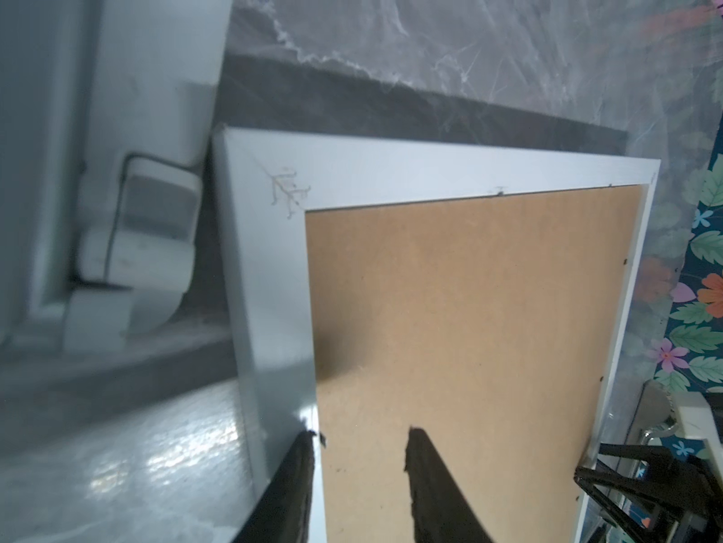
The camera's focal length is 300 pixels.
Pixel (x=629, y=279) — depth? approx. 28.6 cm
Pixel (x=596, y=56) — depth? approx. 20.4 cm
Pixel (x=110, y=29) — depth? approx. 6.3 cm
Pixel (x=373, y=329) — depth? approx. 11.4 cm
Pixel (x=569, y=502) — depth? approx. 32.2 cm
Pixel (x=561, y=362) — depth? approx. 22.5 cm
